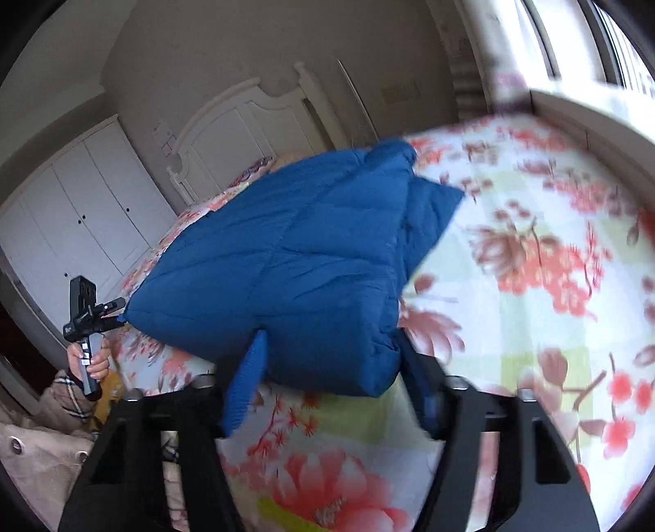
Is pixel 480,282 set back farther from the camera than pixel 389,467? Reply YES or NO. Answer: YES
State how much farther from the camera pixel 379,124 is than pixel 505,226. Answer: About 92.8 centimeters.
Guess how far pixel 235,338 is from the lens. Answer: I'd say 14.5 centimeters.
